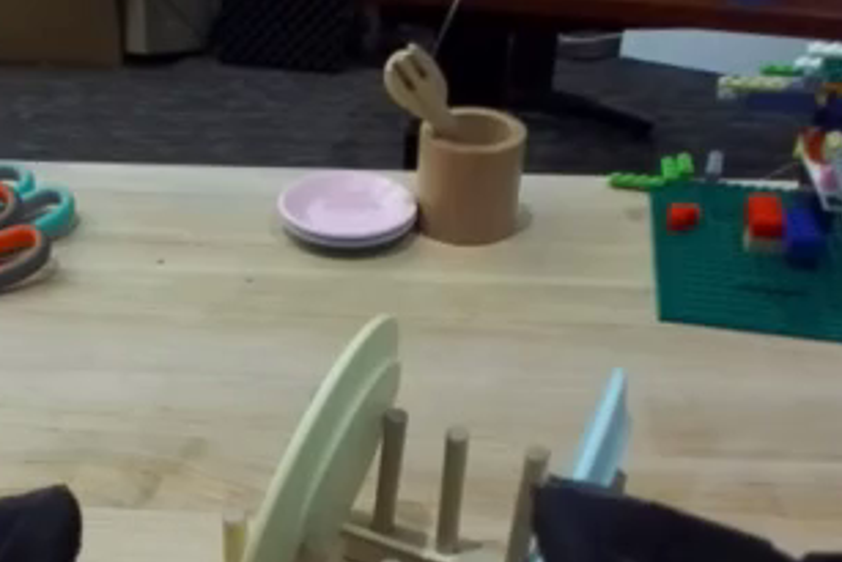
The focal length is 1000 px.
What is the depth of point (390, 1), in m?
1.293
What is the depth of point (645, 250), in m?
0.564
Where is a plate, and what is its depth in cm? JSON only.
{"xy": [338, 206], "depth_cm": 58.3}
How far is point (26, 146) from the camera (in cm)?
270.8
